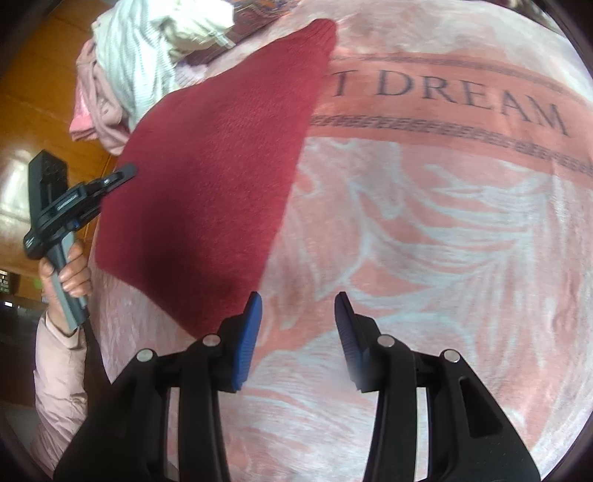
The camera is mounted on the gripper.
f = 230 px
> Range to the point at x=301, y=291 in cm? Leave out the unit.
16.7
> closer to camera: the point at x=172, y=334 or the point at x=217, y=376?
point at x=217, y=376
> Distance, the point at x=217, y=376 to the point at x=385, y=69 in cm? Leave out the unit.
27.1
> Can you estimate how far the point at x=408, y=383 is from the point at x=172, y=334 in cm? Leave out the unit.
25.5
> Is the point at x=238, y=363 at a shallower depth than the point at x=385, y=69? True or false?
True
